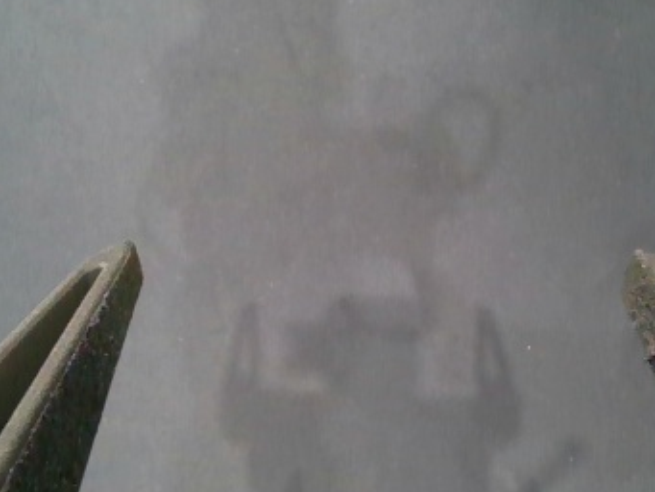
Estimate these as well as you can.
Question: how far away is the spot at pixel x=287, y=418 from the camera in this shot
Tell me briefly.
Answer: About 28.1 centimeters.

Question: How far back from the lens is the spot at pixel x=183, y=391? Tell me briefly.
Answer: Looks like 28.3 centimeters.

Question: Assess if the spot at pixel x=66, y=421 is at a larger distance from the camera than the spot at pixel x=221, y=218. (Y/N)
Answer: N.

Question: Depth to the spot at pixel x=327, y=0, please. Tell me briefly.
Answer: About 29.2 centimeters from the camera.

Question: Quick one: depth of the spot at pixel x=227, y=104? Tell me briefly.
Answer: 29.0 centimeters.

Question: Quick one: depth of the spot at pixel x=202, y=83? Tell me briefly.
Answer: That's 29.1 centimeters.

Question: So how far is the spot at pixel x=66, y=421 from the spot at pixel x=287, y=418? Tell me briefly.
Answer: Approximately 20.1 centimeters.

